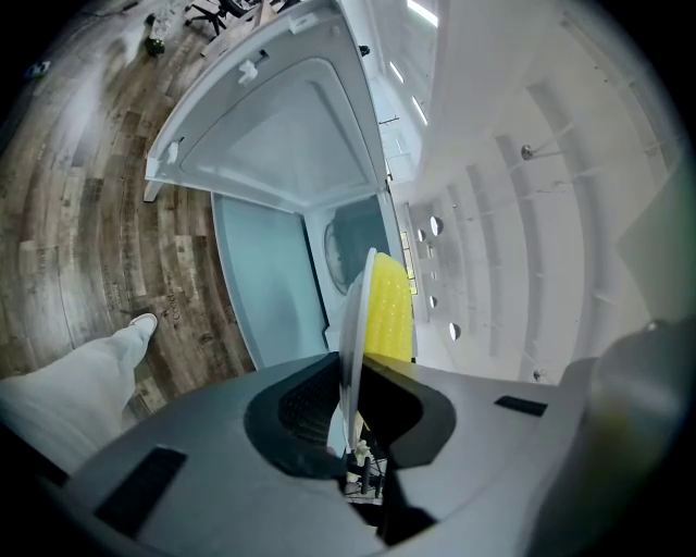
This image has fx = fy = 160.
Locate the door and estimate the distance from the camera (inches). (288, 132), 5.6 inches
